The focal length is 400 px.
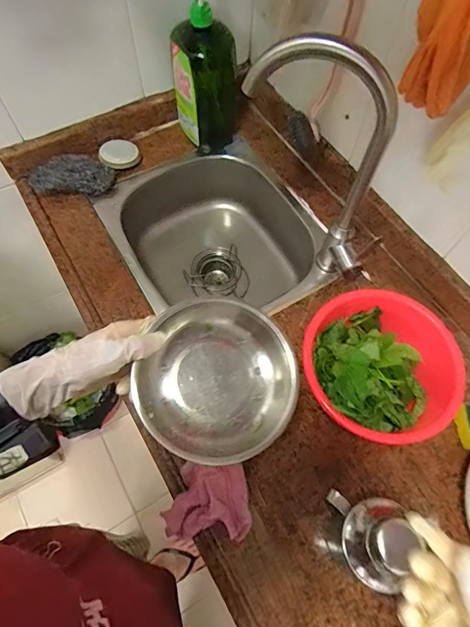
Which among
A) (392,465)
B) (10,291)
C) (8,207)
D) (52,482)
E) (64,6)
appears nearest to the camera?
(392,465)

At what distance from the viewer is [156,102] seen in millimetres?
833

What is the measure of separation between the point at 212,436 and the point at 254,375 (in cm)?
8.8

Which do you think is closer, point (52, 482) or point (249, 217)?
point (249, 217)

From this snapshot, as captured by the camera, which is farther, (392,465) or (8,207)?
(8,207)

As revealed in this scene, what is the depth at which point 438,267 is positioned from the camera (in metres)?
0.67

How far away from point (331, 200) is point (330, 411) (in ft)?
1.36

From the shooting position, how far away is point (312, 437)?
0.59 metres

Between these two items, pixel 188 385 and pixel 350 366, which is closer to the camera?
pixel 188 385

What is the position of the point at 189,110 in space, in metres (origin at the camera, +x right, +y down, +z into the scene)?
(-0.092, -0.410, 0.812)

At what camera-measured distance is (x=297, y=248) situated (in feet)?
3.32

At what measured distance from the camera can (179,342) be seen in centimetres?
48.6

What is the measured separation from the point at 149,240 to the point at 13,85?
0.56 m

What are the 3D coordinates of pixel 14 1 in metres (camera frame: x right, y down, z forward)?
(-0.386, -0.546, 0.703)

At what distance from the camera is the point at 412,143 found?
0.66m

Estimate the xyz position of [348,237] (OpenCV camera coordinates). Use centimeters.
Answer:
(18.3, -12.2, 64.5)

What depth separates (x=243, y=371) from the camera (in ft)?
1.60

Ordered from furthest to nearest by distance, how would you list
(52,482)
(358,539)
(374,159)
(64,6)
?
1. (52,482)
2. (64,6)
3. (374,159)
4. (358,539)

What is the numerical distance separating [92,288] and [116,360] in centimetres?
32.9

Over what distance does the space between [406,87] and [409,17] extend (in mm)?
116

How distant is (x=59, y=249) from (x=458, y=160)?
626 mm

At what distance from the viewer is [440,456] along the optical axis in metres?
0.59

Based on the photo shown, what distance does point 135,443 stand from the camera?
132.1 cm
